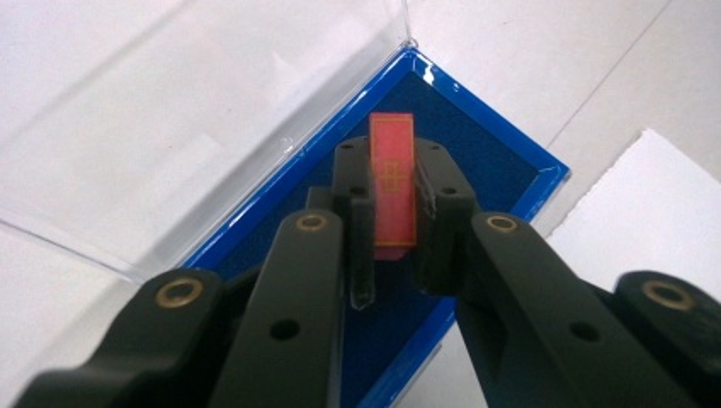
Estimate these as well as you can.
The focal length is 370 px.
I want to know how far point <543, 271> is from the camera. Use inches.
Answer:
2.6
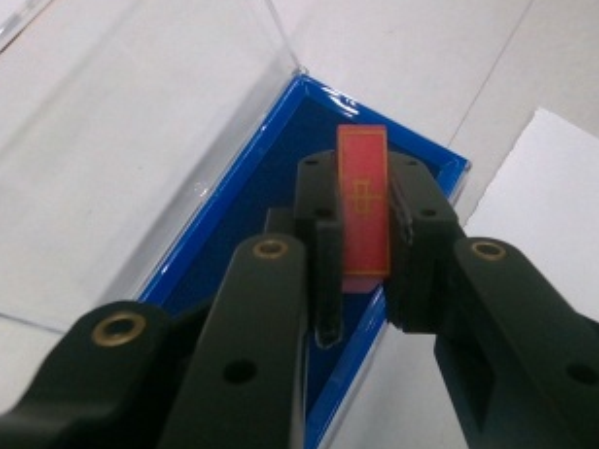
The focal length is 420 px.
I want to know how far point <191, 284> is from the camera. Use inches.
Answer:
6.3
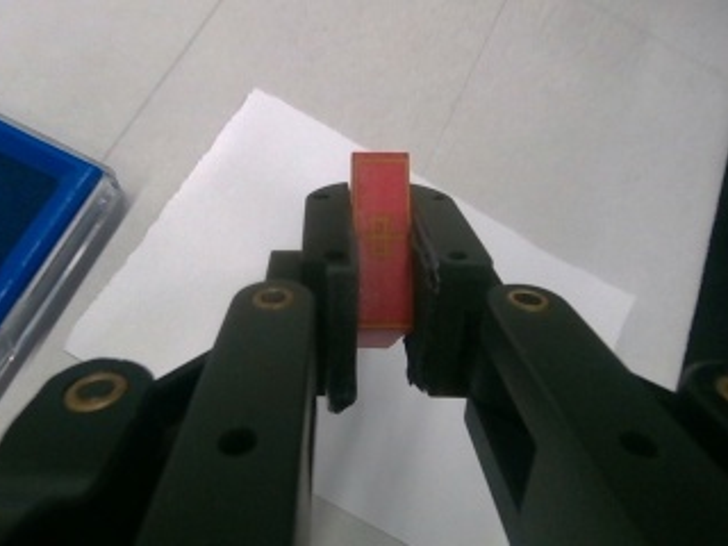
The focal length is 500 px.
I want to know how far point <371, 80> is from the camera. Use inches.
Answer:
6.9
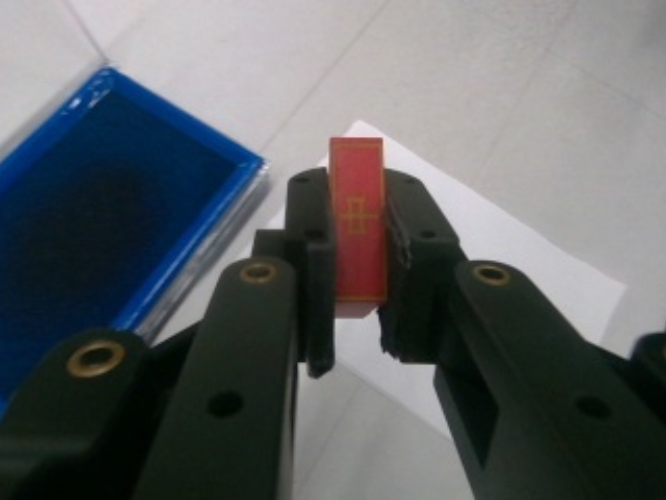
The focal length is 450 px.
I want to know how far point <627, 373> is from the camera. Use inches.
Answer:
2.7
